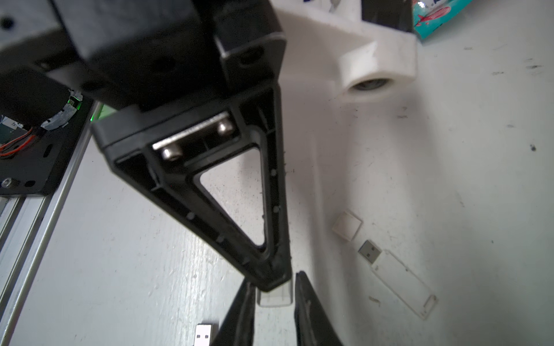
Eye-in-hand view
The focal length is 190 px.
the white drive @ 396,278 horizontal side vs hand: right
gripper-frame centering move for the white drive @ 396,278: right 8.7 centimeters; down 4.0 centimeters
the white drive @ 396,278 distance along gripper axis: 3.2 centimeters
